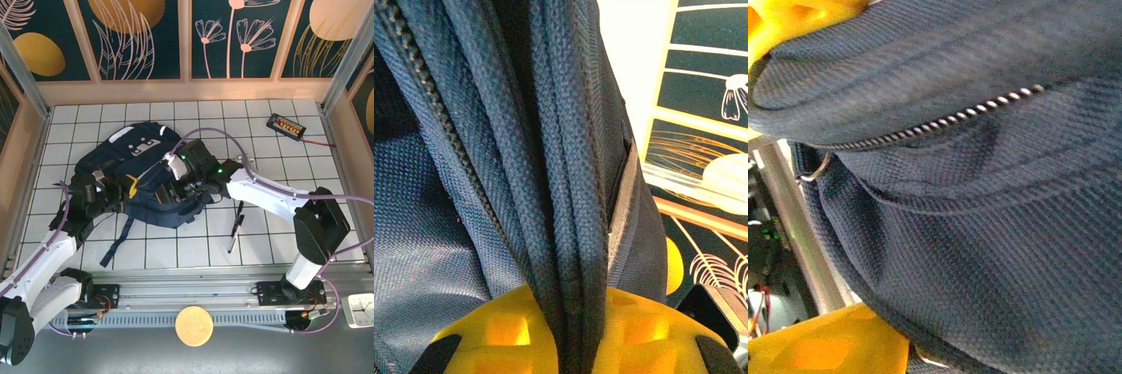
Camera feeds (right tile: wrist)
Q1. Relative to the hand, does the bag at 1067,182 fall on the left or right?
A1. right

